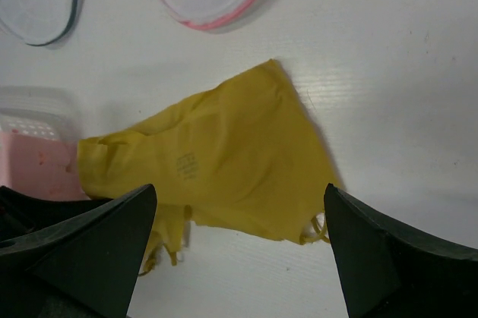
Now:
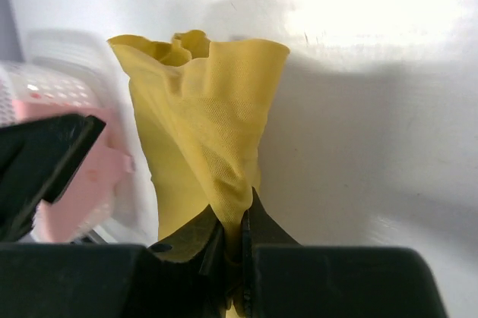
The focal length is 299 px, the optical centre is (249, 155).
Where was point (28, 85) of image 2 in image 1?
[9, 123]
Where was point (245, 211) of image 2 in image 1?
on the gripper
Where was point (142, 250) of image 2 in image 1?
on the gripper
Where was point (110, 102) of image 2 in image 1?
[73, 139]
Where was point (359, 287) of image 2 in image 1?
on the gripper
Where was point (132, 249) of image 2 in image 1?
on the gripper
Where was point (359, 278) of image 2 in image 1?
on the gripper
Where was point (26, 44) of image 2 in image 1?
out of view
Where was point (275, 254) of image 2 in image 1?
on the gripper
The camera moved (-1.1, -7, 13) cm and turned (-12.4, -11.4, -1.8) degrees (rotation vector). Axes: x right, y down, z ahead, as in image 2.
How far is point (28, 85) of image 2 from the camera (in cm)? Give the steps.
In image 1: (9, 123)
Lens distortion: small
Without the rotation = (9, 123) rotated by (12.4, 11.4, 1.8) degrees = (88, 57)
Parallax in x = 88 − 28 = 60 px
Pixels from centre = 88 − 249 = -161 px
Depth = (focal length × move right − pixels from centre × move ahead) / parallax = (299 × (-1.1) − (-161) × 13) / 60 = (-328.9 − (-2093)) / 60 = 1764.1 / 60 = 29.4 cm
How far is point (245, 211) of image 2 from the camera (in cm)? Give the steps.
In image 1: it moves with the camera, so can't triangulate
Depth by eye ≈ 10.6 cm
